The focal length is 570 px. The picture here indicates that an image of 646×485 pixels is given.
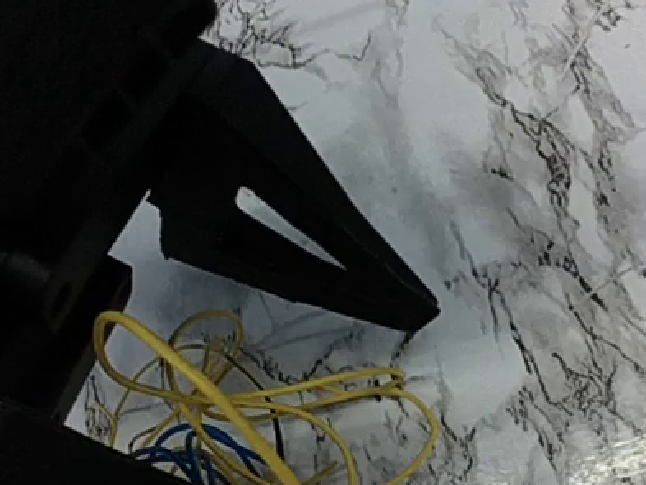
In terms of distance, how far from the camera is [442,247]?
18.7cm

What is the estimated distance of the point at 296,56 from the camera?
247 mm

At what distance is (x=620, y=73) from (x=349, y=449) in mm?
167

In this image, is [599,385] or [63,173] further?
[599,385]

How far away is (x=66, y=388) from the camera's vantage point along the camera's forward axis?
121 millimetres

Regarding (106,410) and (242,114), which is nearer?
(242,114)

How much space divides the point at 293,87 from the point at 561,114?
0.112 m

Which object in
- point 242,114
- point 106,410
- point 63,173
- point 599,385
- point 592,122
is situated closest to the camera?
point 63,173

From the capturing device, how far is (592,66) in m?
0.192

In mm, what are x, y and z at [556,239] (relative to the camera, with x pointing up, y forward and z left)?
(2, 173, -75)

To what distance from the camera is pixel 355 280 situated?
148mm

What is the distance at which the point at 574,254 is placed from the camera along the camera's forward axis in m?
0.169

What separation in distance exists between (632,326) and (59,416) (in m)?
0.161

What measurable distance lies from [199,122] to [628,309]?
0.440 feet

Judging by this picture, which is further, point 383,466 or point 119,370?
point 119,370

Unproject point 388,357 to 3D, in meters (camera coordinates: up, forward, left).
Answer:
(-0.037, 0.179, -0.021)

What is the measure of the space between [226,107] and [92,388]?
152 millimetres

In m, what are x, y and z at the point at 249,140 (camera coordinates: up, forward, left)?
(0.022, 0.118, 0.016)

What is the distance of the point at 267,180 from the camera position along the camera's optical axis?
0.125m

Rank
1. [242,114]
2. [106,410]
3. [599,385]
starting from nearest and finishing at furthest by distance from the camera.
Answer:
[242,114], [599,385], [106,410]

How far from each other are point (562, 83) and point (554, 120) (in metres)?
0.018

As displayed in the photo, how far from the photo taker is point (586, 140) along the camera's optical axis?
0.598ft

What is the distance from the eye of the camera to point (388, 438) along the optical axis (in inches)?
6.64
